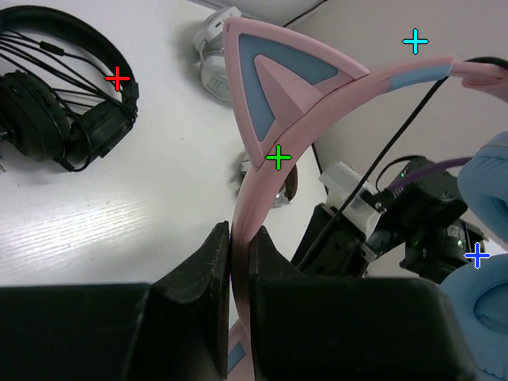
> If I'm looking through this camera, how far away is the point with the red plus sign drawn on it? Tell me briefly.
42 cm or so.
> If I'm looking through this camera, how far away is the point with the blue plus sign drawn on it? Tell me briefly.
Estimated at 35 cm.
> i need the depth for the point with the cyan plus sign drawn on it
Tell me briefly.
Somewhere near 80 cm.
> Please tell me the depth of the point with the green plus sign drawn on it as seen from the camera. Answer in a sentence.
Its depth is about 11 cm.
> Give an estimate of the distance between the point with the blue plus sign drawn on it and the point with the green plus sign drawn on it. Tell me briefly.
Approximately 35 cm.
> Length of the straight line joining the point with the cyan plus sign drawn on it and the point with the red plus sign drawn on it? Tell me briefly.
Estimated: 75 cm.
